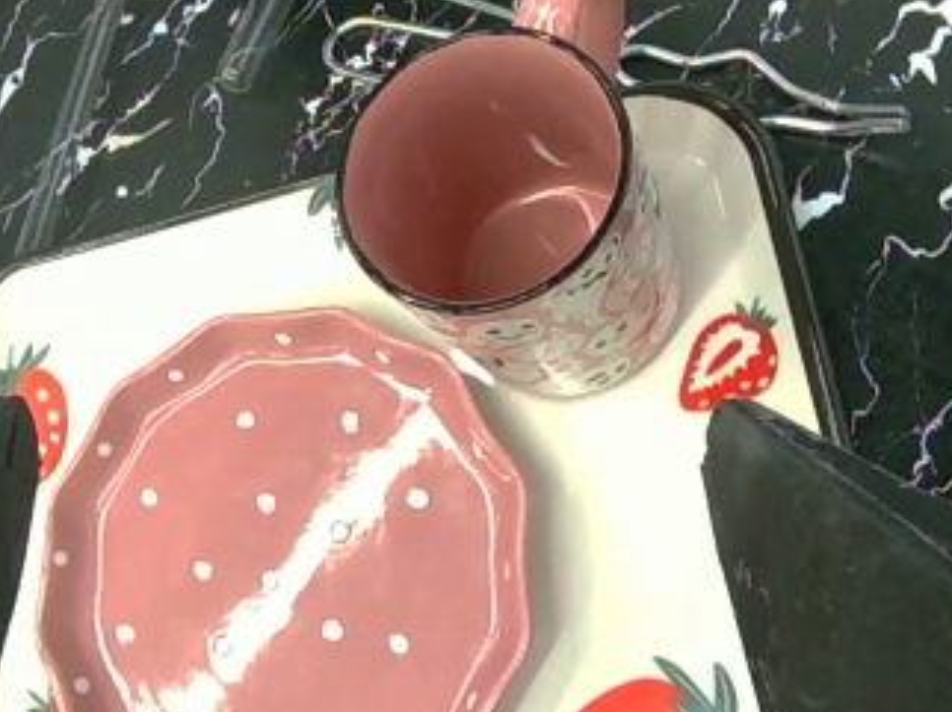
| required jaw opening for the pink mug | 8.7 centimetres. |
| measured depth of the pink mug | 42.7 centimetres. |
